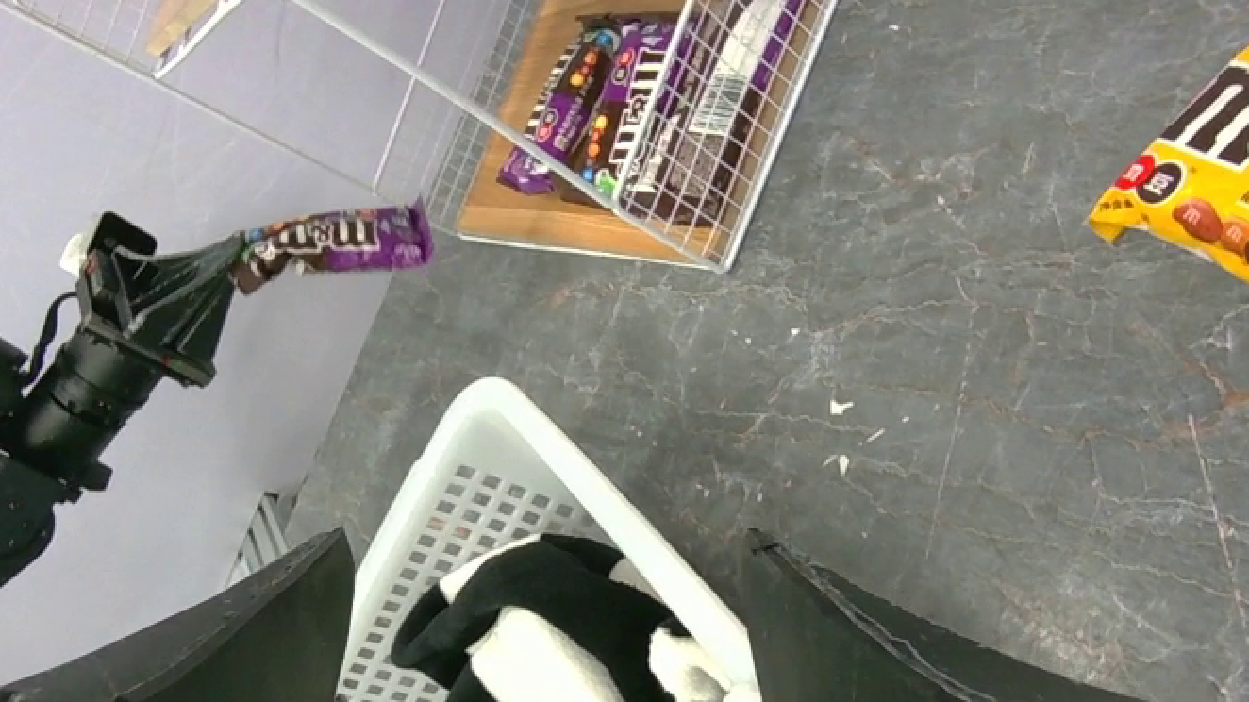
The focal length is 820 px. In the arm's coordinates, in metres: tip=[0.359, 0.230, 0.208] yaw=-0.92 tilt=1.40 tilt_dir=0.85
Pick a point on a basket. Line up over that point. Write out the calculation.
Basket: pixel (504, 482)
Going straight down, the gripper lands at: (996, 668)
Error right in the picture: about -0.180 m
Error up in the picture: about 0.104 m
Picture right, in the arm's axes = (cos(yaw), sin(yaw)) = (cos(-0.92), sin(-0.92)) = (0.606, -0.796)
Picture up, in the arm's axes = (-sin(yaw), cos(yaw)) = (0.796, 0.606)
Move = error right * picture right + error up * picture up = -0.180 * (0.606, -0.796) + 0.104 * (0.796, 0.606) = (-0.026, 0.206) m
New position = tip + move = (0.359, 0.230) + (-0.026, 0.206) = (0.333, 0.436) m
Length of the move = sqrt((-0.026)^2 + 0.206^2) = 0.208 m
Lined up to begin with (within 0.02 m)? 0.208 >= 0.02, so no
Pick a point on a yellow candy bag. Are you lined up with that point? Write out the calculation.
Yellow candy bag: pixel (1236, 187)
Going straight down, the gripper lands at: (996, 668)
Error right in the picture: about 0.104 m
Error up in the picture: about 0.115 m
Picture right, in the arm's axes = (cos(yaw), sin(yaw)) = (cos(-0.92), sin(-0.92)) = (0.606, -0.796)
Picture up, in the arm's axes = (-sin(yaw), cos(yaw)) = (0.796, 0.606)
Move = error right * picture right + error up * picture up = 0.104 * (0.606, -0.796) + 0.115 * (0.796, 0.606) = (0.155, -0.013) m
New position = tip + move = (0.359, 0.230) + (0.155, -0.013) = (0.514, 0.217) m
Length of the move = sqrt(0.155^2 + (-0.013)^2) = 0.156 m
Lined up (within 0.02 m)? 0.156 >= 0.02, so no
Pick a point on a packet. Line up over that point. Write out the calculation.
Packet: pixel (342, 240)
Going straight down, the gripper lands at: (996, 668)
Error right in the picture: about -0.243 m
Error up in the picture: about 0.250 m
Picture right, in the arm's axes = (cos(yaw), sin(yaw)) = (cos(-0.92), sin(-0.92)) = (0.606, -0.796)
Picture up, in the arm's axes = (-sin(yaw), cos(yaw)) = (0.796, 0.606)
Move = error right * picture right + error up * picture up = -0.243 * (0.606, -0.796) + 0.250 * (0.796, 0.606) = (0.052, 0.345) m
New position = tip + move = (0.359, 0.230) + (0.052, 0.345) = (0.411, 0.575) m
Length of the move = sqrt(0.052^2 + 0.345^2) = 0.349 m
Lined up to begin with (within 0.02 m)? 0.349 >= 0.02, so no
